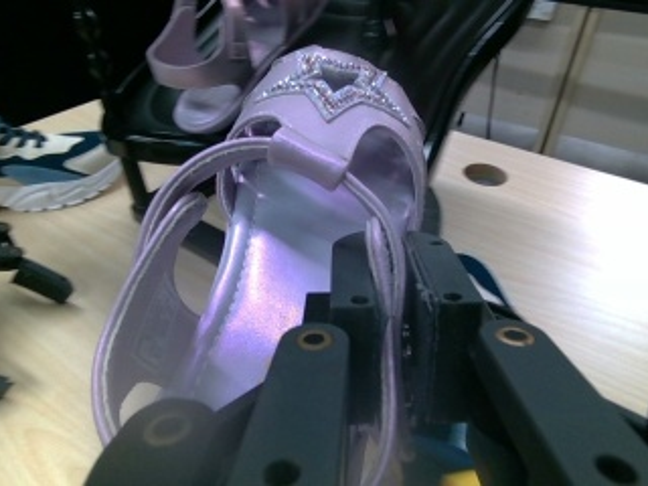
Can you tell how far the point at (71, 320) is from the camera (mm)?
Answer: Close to 339 millimetres.
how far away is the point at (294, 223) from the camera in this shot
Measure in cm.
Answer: Looks like 15.0 centimetres.
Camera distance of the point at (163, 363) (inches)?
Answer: Maybe 4.6 inches.
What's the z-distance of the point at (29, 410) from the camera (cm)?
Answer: The point at (29, 410) sits about 28.4 centimetres away.
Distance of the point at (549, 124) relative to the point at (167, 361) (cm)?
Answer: Roughly 164.7 centimetres in a straight line.
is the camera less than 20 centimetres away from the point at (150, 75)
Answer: No.
